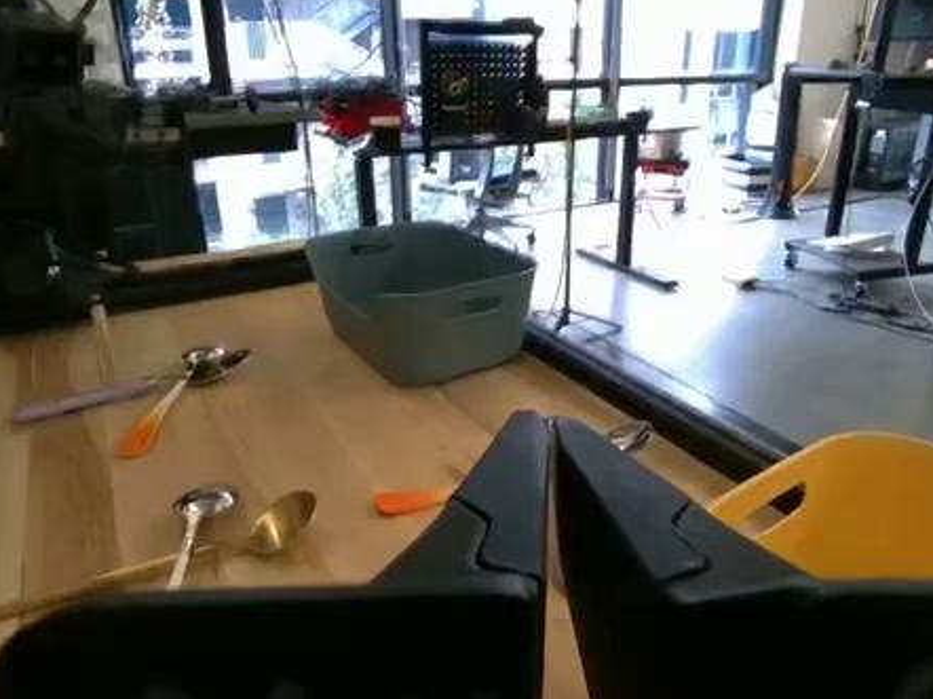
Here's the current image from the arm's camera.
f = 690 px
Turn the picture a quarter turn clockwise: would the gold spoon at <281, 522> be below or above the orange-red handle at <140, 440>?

below

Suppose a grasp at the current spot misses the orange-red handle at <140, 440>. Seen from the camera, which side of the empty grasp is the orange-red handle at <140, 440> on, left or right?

left

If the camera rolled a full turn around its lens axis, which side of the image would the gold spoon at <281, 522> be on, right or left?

left

